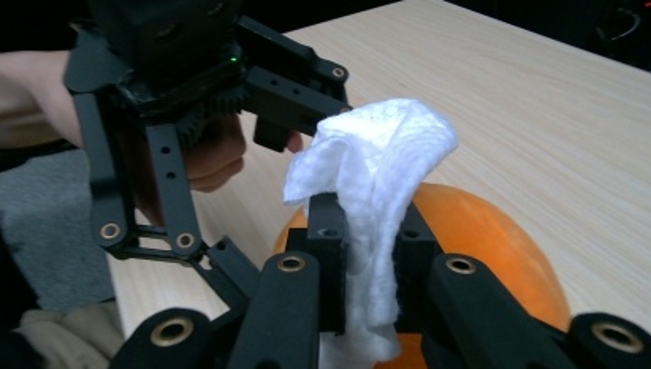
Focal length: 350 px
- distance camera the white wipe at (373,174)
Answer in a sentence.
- The white wipe at (373,174) lies at roughly 3.3 inches from the camera.
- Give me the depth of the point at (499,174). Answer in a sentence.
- The z-distance from the camera to the point at (499,174) is 11.8 inches.
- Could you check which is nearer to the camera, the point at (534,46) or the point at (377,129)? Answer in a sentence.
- Comparing the point at (534,46) with the point at (377,129), the nearer to the camera is the point at (377,129).
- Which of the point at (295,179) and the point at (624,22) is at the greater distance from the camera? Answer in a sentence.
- Between the point at (624,22) and the point at (295,179), the one that lies farther from the camera is the point at (624,22).
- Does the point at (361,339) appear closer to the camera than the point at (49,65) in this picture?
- Yes
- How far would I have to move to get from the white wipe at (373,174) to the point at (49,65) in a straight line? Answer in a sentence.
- The 3D distance between the white wipe at (373,174) and the point at (49,65) comes to 6.9 inches.
